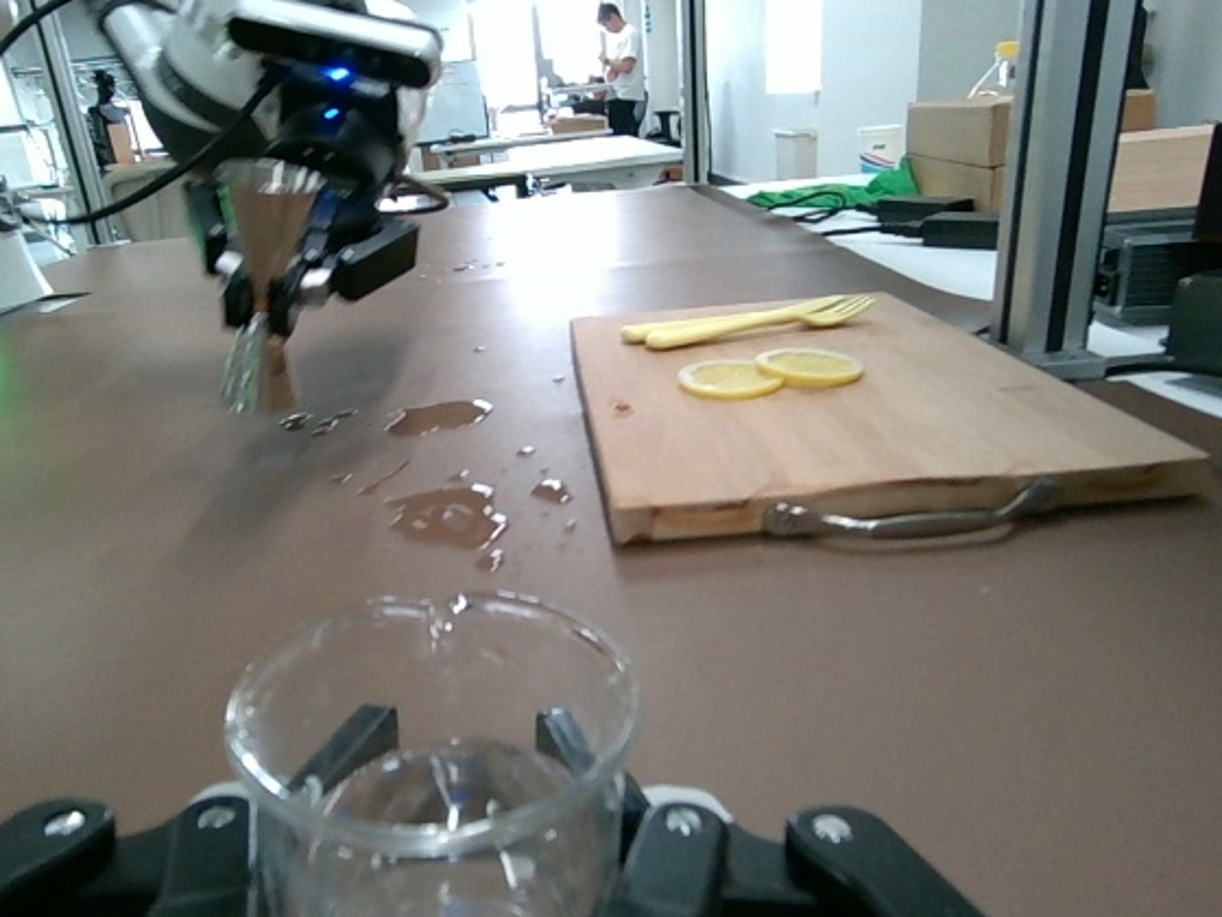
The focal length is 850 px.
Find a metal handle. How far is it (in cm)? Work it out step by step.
Position in the image: (788, 520)
Endpoints: (764, 528), (1055, 501)
Size in pixels = sqrt((1055 - 764)**2 + (528 - 501)**2) = 292 px
Physical size ~ 11.7 cm
Distance from the camera = focal length * physical size / size in pixels = 850 * 11.7 / 292 = 34.1 cm
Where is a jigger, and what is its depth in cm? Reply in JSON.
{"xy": [273, 193], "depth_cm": 37.7}
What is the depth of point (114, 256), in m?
1.465
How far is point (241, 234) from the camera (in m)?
0.396
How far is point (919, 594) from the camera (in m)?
0.294
